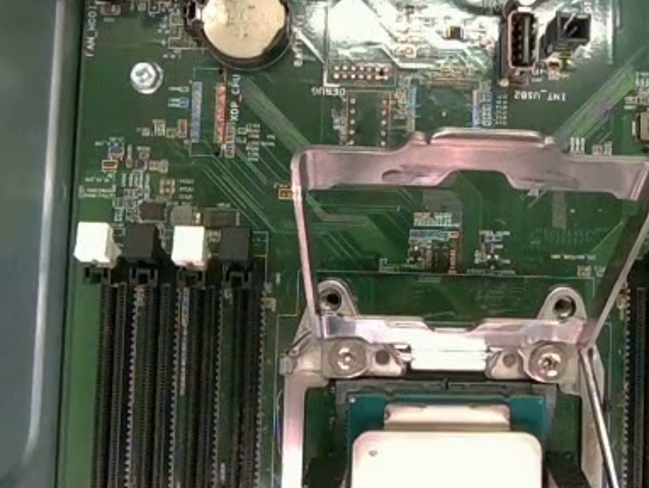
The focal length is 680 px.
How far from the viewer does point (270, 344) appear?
163 mm

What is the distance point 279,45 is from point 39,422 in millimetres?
102

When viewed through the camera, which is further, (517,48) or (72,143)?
(72,143)

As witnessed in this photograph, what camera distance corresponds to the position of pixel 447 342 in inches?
6.07

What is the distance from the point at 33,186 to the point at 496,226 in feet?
0.347

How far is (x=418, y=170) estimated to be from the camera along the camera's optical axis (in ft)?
0.525

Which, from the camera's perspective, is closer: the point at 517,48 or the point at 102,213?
the point at 517,48

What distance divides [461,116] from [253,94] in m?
0.050

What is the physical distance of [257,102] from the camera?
16.4 cm

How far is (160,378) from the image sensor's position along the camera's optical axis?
164mm

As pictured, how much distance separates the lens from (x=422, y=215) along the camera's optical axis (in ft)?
0.528

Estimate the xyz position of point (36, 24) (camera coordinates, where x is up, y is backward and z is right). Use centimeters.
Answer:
(4.8, -15.4, -6.3)

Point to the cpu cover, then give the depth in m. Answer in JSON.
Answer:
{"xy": [378, 164], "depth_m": 0.161}

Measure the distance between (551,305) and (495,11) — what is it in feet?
0.239

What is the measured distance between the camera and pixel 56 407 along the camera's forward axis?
167mm

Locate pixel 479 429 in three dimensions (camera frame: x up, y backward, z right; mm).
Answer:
(-41, -149, 35)

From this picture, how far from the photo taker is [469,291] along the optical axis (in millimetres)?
160
